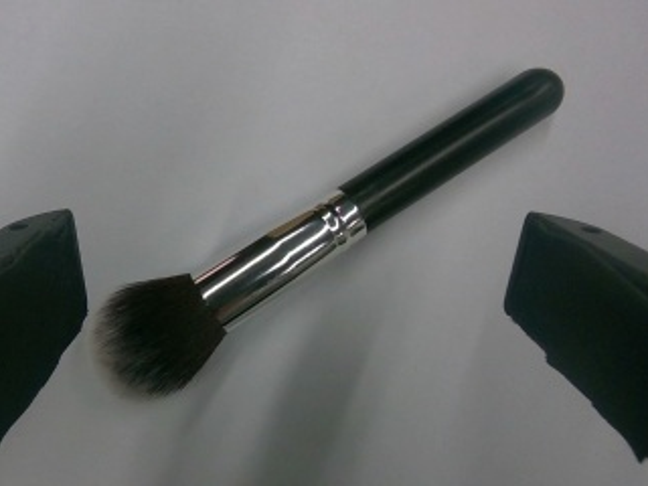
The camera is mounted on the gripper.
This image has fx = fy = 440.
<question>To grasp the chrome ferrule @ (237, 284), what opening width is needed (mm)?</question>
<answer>15 millimeters.</answer>
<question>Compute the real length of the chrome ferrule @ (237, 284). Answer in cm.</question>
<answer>5.1 centimeters.</answer>
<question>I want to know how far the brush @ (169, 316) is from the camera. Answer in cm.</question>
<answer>12.0 centimeters.</answer>
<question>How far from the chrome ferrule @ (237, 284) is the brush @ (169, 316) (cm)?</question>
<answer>2.1 centimeters.</answer>
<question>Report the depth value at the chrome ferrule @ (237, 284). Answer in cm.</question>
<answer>12.5 centimeters.</answer>
